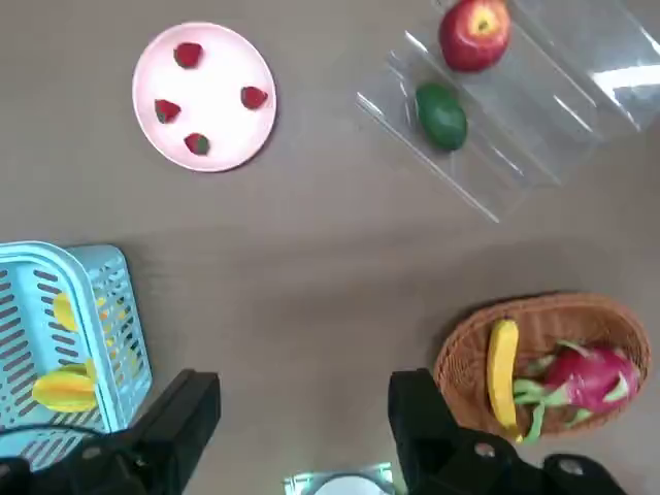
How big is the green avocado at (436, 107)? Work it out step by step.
Physical span ≈ 9.7 cm
Endpoints: (424, 83), (457, 149)
Span in the image = √((457 - 424)² + (149 - 83)²) = 74 px
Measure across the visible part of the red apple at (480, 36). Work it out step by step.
Physical span ≈ 7.4 cm
Endpoints: (438, 36), (508, 36)
Span in the image = 508 - 438 = 70 px
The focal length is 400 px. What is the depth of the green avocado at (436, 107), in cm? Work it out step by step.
Depth = focal length · physical span / span in the image = 400 · 9.7 / 74 = 52.4 cm
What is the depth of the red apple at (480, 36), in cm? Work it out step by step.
Depth = focal length · physical span / span in the image = 400 · 7.4 / 70 = 42.3 cm
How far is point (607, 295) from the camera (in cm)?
66.6
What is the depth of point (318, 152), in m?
0.599
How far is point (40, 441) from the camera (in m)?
0.580
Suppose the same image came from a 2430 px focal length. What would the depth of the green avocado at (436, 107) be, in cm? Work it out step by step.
Depth = focal length · physical span / span in the image = 2430 · 9.7 / 74 = 318.5 cm
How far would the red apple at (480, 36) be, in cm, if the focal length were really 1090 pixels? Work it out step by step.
Depth = focal length · physical span / span in the image = 1090 · 7.4 / 70 = 115.2 cm
